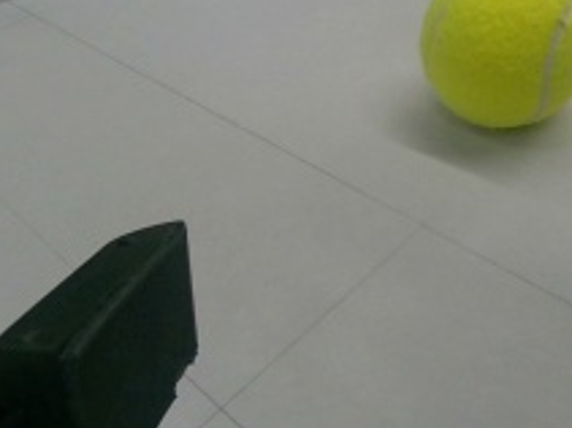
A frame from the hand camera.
closer one (point column 435, row 12, point column 269, row 402) = point column 269, row 402
distance camera to point column 459, row 418 (centimeters) = 15
point column 429, row 329 distance to camera (centimeters) = 18
